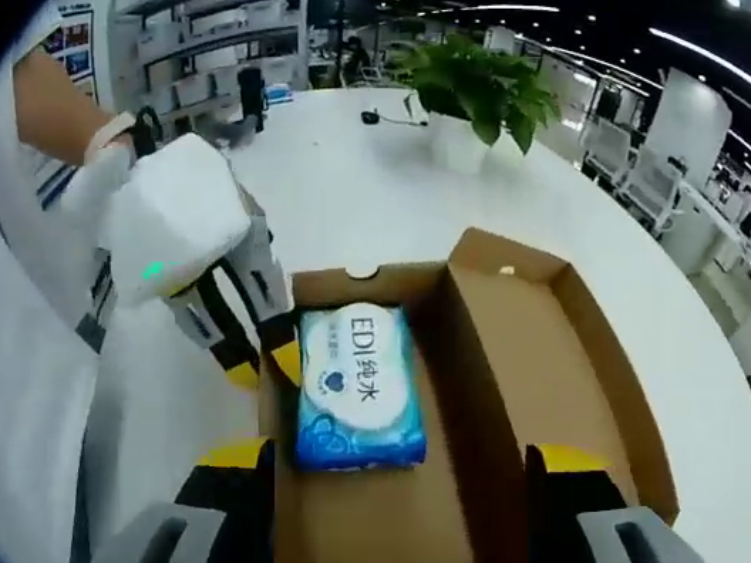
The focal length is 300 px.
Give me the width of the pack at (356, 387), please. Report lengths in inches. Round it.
Around 3 inches.
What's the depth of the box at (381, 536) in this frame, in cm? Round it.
Around 19 centimeters.
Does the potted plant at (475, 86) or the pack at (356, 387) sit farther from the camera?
The potted plant.
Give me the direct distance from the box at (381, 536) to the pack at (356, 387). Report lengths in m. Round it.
Around 0.13 meters.
